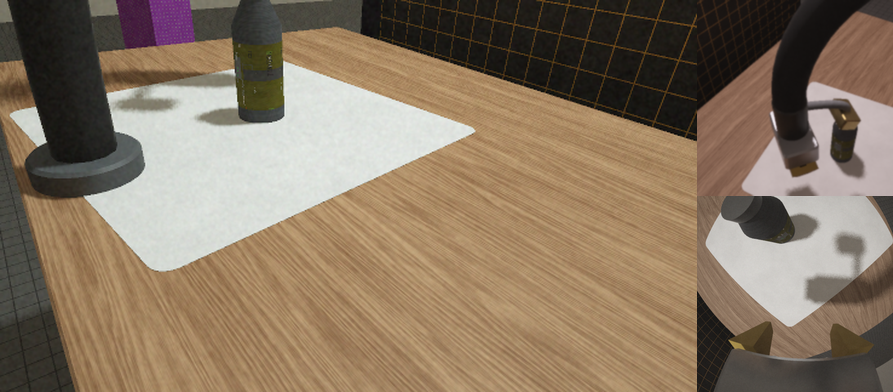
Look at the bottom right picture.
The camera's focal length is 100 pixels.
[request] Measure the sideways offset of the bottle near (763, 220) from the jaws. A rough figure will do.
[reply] 3 cm to the left
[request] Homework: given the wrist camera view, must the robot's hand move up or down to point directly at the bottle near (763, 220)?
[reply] Up
